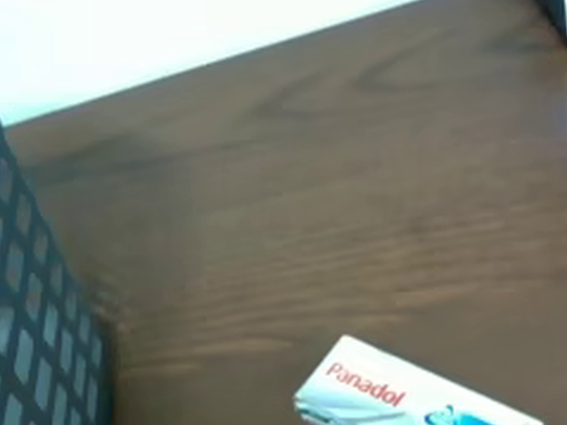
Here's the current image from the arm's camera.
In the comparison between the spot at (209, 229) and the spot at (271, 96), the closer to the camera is the spot at (209, 229).
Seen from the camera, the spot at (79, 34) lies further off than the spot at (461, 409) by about 12.3 in.
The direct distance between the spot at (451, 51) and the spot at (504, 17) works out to 2.1 in.
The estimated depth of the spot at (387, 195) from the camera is 21.9 in.
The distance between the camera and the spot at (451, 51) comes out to 25.7 in.
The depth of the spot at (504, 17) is 26.2 in.
